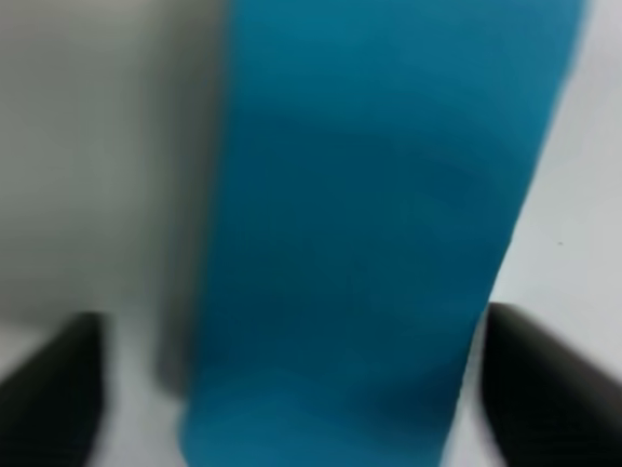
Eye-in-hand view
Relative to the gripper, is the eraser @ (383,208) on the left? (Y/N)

N.

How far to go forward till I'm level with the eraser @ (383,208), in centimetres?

0.9

